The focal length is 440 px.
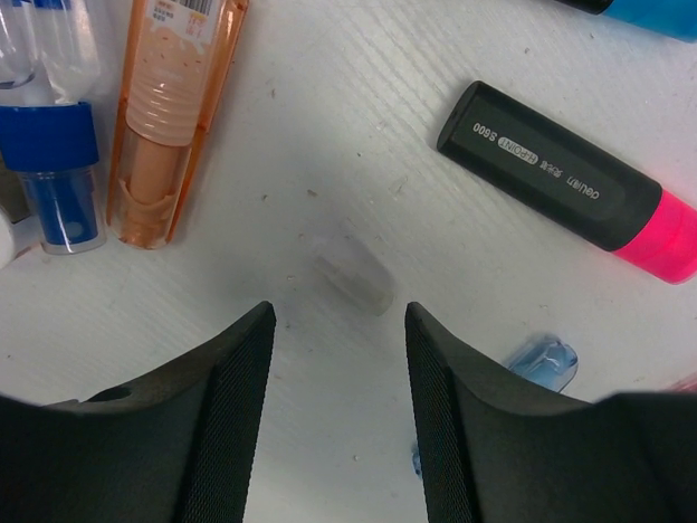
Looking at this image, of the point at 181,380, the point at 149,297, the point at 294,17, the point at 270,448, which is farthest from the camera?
the point at 270,448

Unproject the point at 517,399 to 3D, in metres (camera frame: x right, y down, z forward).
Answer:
(0.027, 0.022, 0.070)

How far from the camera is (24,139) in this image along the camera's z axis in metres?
0.11

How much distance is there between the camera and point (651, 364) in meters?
0.19

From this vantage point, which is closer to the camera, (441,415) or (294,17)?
(441,415)

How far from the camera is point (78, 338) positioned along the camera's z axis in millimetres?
161

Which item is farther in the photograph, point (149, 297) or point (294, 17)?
point (149, 297)

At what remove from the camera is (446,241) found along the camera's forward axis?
15.6 centimetres

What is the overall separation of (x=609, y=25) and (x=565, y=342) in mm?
116

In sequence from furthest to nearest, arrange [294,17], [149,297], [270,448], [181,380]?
[270,448], [149,297], [294,17], [181,380]

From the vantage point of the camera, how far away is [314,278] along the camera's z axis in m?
0.16

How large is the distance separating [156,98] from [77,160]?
1.04 inches

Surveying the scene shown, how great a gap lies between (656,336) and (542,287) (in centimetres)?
6.1

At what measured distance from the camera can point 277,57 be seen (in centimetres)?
12.9

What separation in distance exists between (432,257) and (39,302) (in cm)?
14.1

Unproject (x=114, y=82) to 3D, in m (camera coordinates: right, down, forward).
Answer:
(-0.067, -0.052, 0.125)

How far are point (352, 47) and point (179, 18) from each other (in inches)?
1.89

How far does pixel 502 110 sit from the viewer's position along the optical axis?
0.13m

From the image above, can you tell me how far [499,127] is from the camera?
5.11 inches

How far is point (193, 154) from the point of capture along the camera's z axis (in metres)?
0.13

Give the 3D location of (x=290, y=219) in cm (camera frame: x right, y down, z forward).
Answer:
(-1.9, -1.4, 14.9)

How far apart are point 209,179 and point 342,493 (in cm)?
15.4

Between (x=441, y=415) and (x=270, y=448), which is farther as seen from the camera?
(x=270, y=448)
